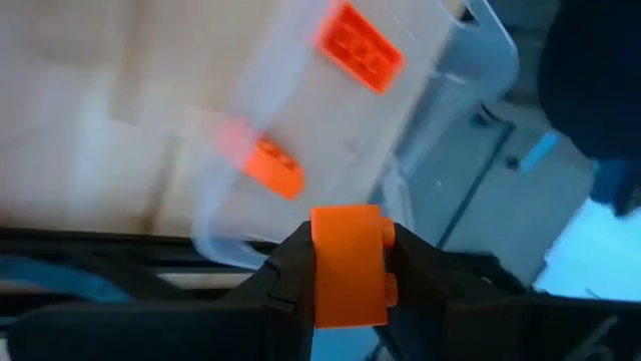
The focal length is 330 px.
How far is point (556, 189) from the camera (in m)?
2.134
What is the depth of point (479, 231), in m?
2.027
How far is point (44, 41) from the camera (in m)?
0.166
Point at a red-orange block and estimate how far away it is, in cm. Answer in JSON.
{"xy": [355, 45], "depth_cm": 21.9}
